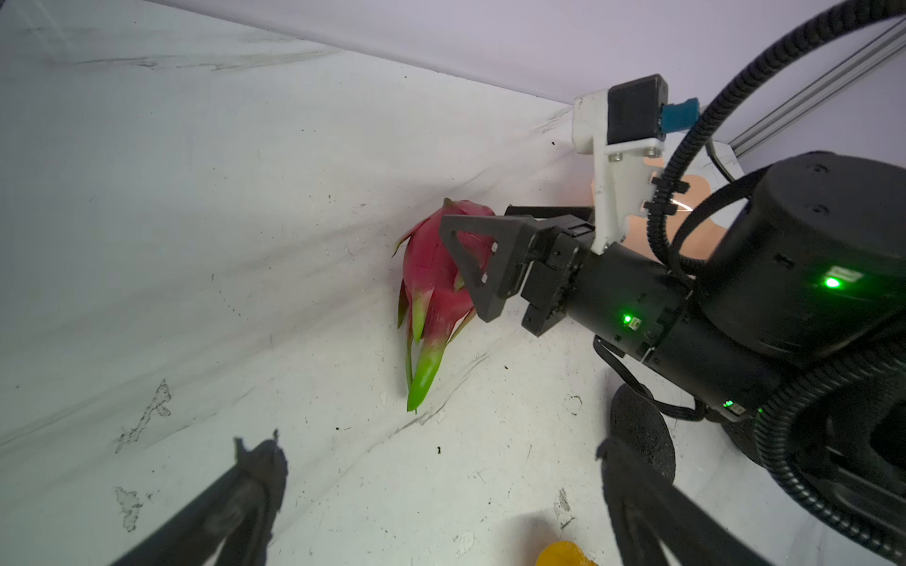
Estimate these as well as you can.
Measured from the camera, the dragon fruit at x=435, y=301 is 0.253 metres away.
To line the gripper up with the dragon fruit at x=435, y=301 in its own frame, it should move 0.010 metres to the left and 0.041 metres down.
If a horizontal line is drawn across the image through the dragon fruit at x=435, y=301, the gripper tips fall below it.
